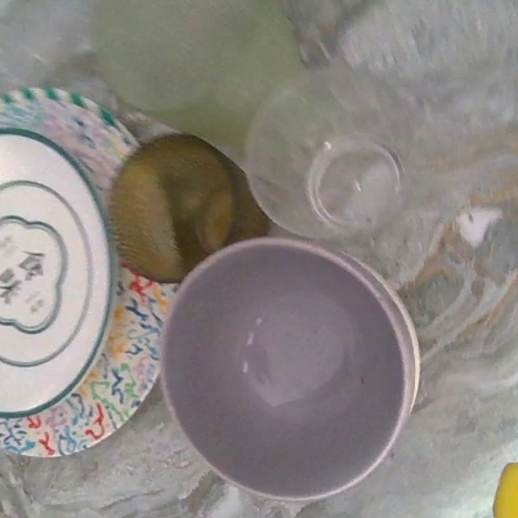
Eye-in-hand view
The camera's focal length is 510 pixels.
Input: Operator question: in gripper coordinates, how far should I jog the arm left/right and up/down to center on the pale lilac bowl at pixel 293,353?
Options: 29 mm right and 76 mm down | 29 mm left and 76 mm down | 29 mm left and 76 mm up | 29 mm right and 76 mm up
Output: 29 mm right and 76 mm down
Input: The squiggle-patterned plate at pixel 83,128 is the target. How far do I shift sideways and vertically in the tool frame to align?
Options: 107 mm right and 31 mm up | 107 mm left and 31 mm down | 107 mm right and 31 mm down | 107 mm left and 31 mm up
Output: 107 mm left and 31 mm up
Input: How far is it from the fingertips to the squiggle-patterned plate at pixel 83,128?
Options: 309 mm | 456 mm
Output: 309 mm
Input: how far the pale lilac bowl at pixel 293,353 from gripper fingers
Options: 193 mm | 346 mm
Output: 193 mm
